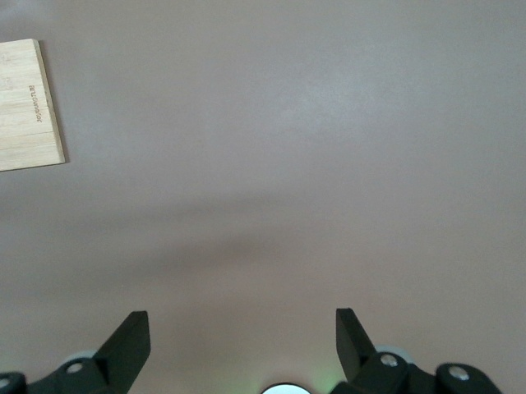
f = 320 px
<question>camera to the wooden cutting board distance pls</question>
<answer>Maybe 630 mm.</answer>
